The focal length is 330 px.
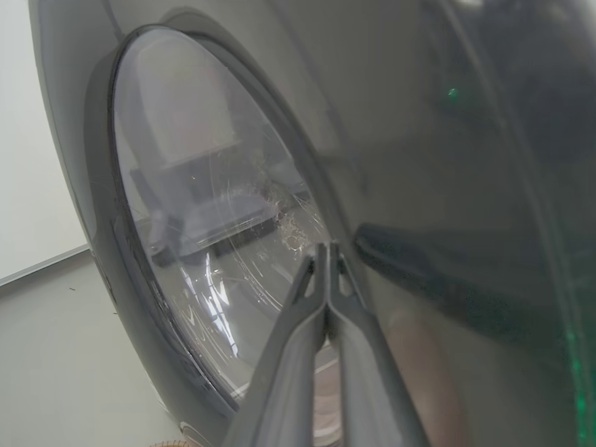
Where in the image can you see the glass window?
(206, 204)

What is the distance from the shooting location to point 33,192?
82.5 centimetres

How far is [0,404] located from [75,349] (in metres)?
0.153

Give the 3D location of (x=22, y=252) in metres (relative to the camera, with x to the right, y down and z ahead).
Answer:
(-0.684, 0.071, 0.841)

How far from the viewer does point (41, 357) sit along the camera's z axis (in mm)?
704

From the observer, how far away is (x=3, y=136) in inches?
29.62

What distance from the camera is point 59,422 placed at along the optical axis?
0.561 m

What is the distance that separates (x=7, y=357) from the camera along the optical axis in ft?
2.315

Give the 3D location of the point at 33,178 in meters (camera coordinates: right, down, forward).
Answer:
(-0.629, -0.107, 0.818)

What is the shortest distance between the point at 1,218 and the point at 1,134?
7.52 inches

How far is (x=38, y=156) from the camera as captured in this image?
81.4 cm

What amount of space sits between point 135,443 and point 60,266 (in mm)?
608

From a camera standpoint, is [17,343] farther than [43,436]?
Yes

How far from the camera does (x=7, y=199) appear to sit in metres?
0.789

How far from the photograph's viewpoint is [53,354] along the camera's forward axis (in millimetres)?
709

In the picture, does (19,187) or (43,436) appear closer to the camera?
(43,436)

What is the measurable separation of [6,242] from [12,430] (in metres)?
0.454
